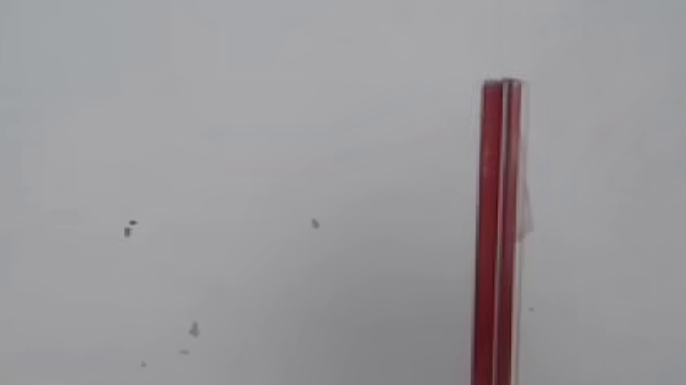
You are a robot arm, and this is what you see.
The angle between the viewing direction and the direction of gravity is 4°.
